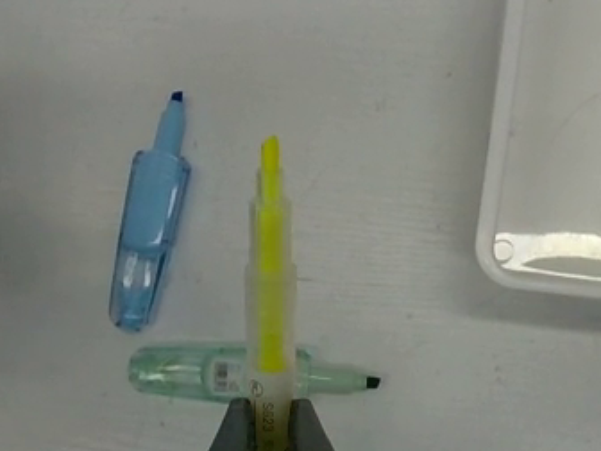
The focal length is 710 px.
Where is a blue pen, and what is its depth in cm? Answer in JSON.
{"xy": [158, 178], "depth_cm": 32.3}
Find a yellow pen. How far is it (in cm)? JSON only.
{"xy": [270, 281], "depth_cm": 13.3}
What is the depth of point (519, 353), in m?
0.309
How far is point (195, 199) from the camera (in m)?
0.332
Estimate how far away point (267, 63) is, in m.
0.331
